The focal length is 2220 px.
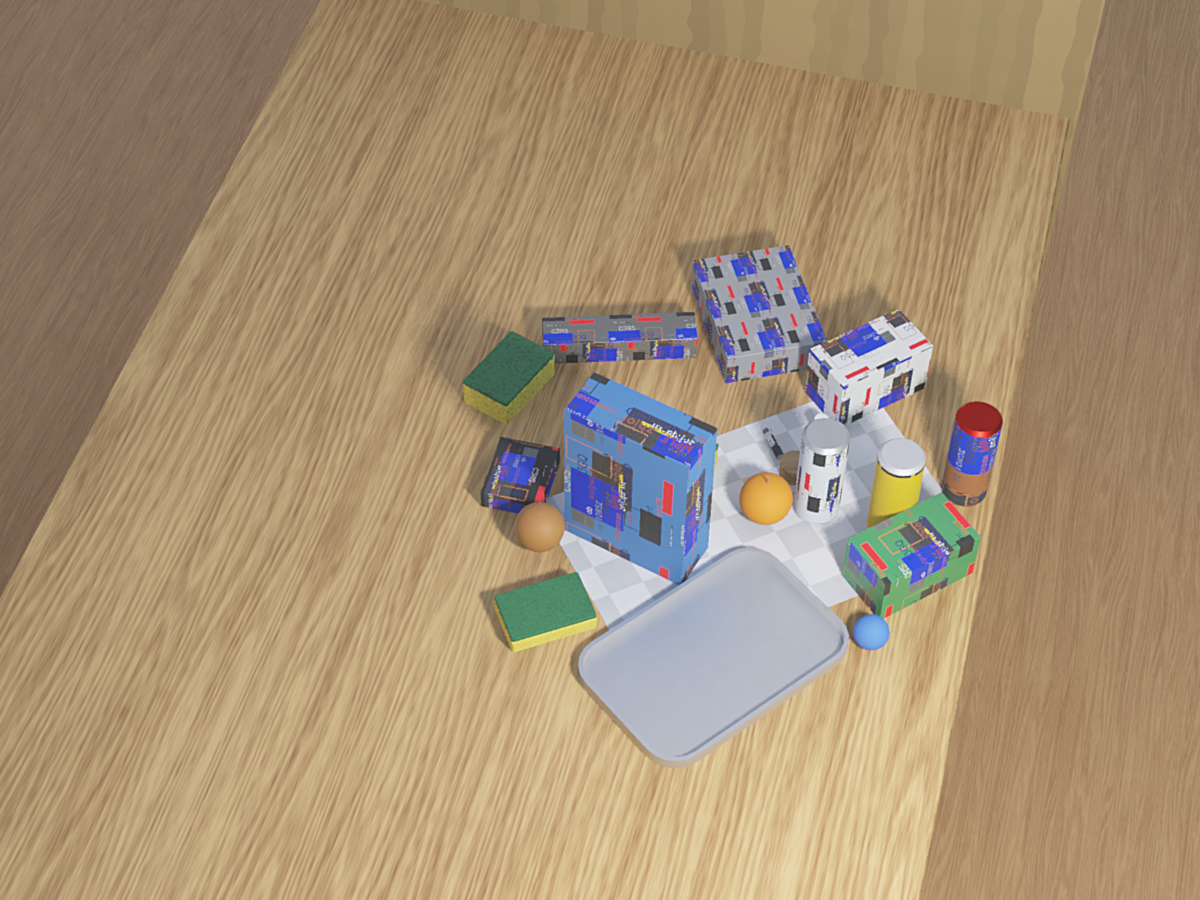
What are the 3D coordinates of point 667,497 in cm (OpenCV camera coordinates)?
(7.3, 5.1, 239.5)

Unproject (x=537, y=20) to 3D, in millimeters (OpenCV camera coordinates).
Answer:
(-88, -602, 3117)

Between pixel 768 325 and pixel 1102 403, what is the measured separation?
978 millimetres

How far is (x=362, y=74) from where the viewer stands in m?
3.047

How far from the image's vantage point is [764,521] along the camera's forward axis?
99.62 inches

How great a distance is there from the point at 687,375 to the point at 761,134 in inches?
17.47

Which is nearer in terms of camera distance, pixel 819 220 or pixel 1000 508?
pixel 819 220

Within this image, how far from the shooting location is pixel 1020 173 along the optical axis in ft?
9.623

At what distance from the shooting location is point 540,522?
2490 millimetres

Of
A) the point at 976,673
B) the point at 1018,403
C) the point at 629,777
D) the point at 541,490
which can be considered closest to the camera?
the point at 629,777

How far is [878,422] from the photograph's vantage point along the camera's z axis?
2.658 m

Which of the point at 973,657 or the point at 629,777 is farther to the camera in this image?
the point at 973,657

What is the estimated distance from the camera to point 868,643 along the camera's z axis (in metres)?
2.425

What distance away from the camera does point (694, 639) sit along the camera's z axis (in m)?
2.453

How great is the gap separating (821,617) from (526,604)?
32.9 cm

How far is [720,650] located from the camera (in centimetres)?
244.4

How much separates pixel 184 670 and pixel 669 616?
1.758 ft
